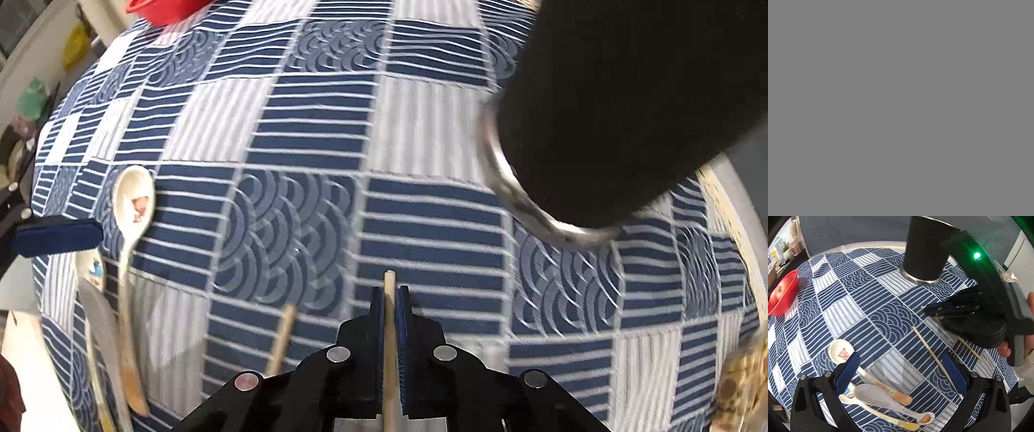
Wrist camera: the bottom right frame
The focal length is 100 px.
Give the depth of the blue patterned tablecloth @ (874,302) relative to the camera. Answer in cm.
19.8 centimetres
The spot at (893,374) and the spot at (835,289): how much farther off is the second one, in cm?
5.7 centimetres
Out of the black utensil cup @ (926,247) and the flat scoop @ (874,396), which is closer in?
The flat scoop
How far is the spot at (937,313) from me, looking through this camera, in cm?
15.4 centimetres
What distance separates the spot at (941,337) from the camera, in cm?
18.2 centimetres
